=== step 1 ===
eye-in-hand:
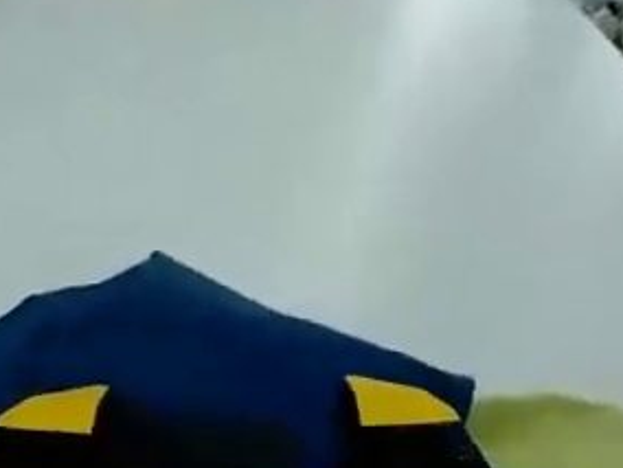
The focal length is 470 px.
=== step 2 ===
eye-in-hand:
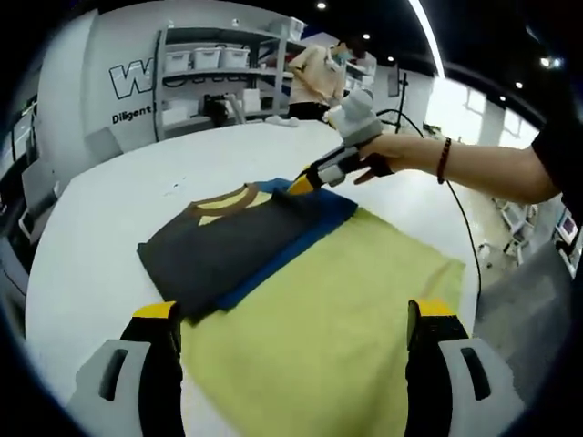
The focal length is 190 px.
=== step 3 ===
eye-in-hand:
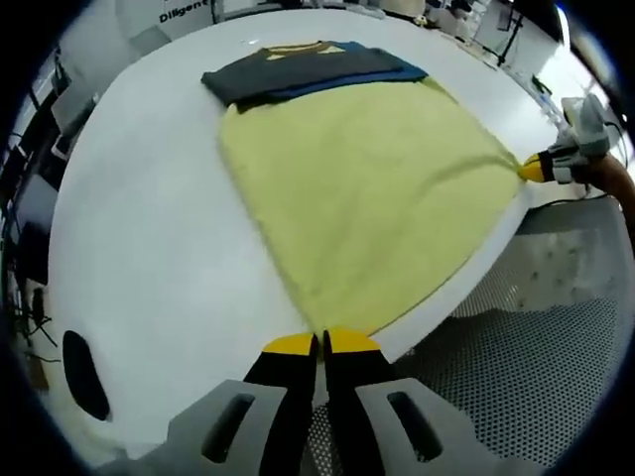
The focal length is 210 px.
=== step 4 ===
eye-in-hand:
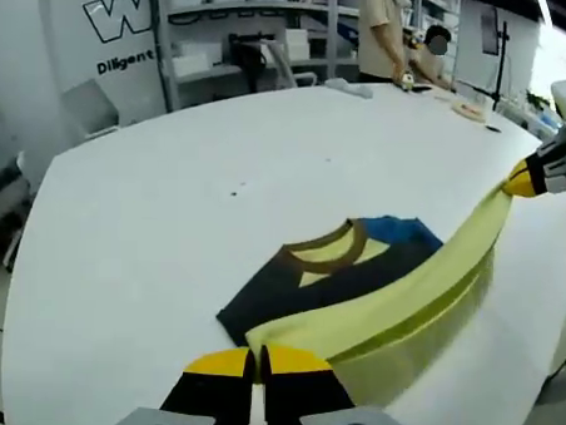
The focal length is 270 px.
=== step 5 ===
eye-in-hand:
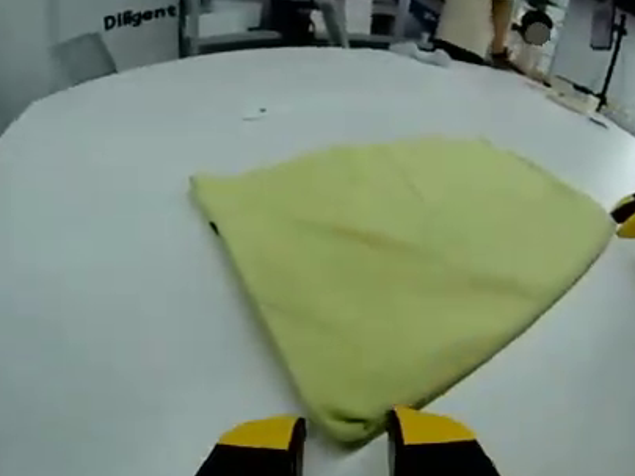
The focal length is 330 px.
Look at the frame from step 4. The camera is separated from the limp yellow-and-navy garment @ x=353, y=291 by 31 centimetres.
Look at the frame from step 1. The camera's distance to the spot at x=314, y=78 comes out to 38 centimetres.
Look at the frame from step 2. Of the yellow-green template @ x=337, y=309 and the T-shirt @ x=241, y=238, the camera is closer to the yellow-green template.
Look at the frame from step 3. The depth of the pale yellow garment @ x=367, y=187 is 16 centimetres.
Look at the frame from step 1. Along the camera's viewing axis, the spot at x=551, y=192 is 29 centimetres out.
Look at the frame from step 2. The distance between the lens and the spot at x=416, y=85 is 350 centimetres.
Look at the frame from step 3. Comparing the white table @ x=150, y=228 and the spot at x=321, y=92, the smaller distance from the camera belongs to the white table @ x=150, y=228.
